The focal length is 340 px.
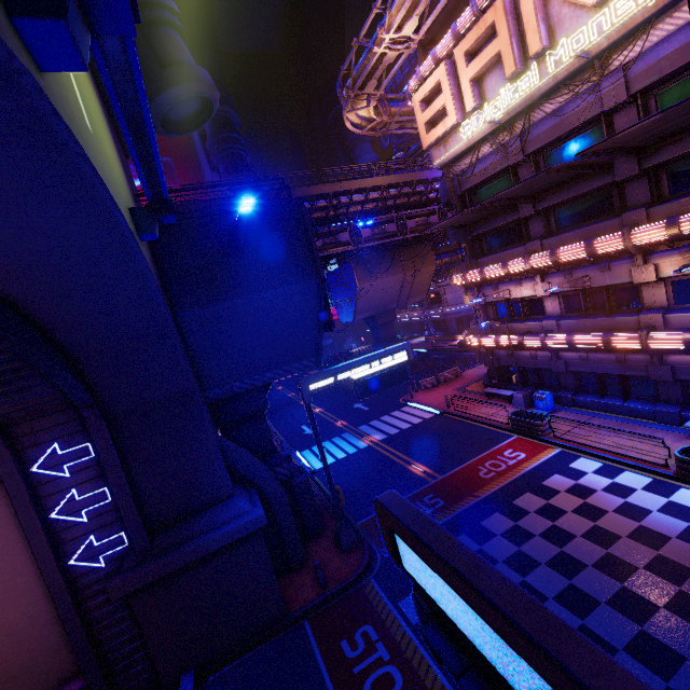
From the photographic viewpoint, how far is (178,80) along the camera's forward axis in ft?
33.5

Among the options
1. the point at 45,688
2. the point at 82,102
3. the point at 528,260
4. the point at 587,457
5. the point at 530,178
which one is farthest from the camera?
the point at 528,260

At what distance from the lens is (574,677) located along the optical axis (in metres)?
2.00

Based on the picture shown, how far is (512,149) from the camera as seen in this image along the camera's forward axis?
1928cm

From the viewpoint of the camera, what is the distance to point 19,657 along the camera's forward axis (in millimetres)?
9648

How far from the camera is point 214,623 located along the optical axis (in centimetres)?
1079

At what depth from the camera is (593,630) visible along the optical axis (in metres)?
8.98

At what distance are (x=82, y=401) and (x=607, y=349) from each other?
2264 centimetres

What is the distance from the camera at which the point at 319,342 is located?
14.5 metres

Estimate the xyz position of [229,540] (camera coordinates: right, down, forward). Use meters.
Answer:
(-3.59, 6.05, 10.67)

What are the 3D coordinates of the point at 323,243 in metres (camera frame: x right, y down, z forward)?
(-1.81, -8.78, 29.73)

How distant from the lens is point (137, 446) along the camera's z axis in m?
10.3

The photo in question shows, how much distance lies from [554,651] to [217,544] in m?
10.7

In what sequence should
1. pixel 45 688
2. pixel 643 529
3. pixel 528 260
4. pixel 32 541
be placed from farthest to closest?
pixel 528 260, pixel 643 529, pixel 45 688, pixel 32 541

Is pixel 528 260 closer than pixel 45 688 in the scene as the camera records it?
No

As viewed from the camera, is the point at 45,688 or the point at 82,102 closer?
the point at 82,102

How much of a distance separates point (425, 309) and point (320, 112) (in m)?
45.9

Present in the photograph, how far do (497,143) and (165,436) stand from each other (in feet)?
71.6

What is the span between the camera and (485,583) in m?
2.73

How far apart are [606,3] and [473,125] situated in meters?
7.14

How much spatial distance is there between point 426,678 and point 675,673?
18.3 feet

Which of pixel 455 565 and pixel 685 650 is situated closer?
pixel 455 565

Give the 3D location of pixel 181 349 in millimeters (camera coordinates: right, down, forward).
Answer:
(-4808, 143, 10156)
